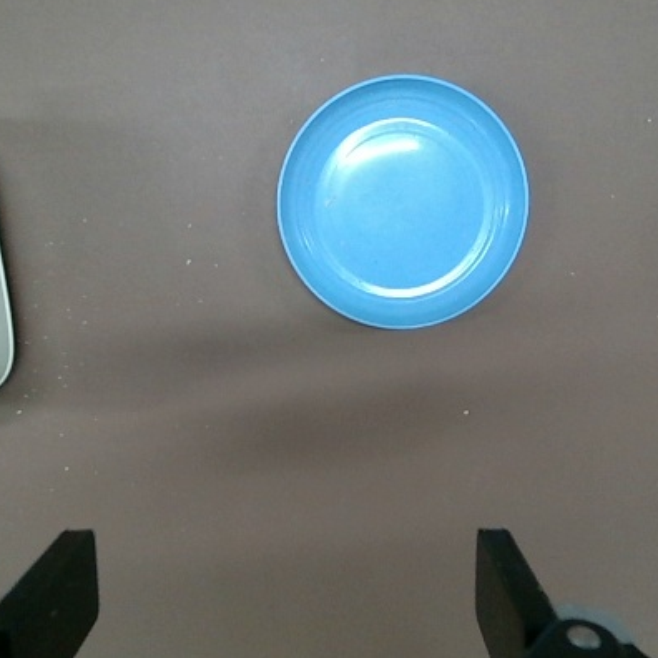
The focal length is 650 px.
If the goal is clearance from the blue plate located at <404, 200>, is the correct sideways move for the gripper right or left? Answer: left
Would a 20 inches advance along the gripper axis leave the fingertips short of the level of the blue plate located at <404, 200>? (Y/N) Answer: N.
